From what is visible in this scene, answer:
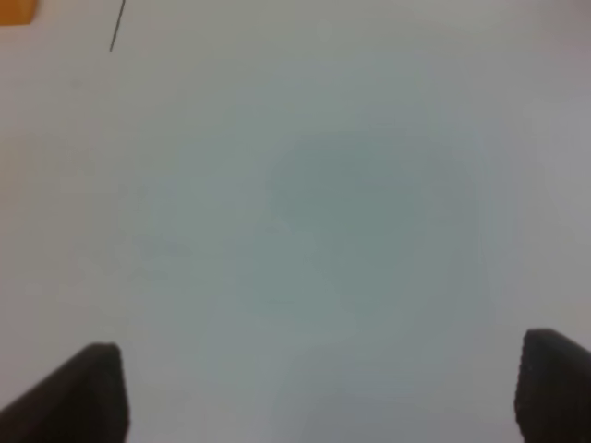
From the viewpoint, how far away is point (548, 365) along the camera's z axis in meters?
0.107

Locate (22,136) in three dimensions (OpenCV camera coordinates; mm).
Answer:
(-229, -72, 473)

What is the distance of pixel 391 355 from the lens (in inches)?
14.30

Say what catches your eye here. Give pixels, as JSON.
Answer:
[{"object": "orange cube", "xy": [17, 8]}]

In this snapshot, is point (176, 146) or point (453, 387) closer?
point (453, 387)

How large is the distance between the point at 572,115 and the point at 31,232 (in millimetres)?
449

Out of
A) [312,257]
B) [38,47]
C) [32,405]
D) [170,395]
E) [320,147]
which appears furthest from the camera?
[38,47]

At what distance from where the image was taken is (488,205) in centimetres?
43.4

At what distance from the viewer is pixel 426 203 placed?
1.424ft

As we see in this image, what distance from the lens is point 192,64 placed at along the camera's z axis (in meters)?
0.528

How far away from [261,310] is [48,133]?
24.7 cm

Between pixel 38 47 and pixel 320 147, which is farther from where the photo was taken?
pixel 38 47

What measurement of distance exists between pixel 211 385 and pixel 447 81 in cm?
33.9

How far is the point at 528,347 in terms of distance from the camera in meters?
0.116

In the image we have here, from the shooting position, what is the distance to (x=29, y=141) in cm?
47.0

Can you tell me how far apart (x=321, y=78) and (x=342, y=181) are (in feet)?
0.399

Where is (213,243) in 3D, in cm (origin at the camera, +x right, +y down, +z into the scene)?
(-6.2, 1.5, 41.3)

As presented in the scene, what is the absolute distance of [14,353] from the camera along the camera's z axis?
36.4 centimetres
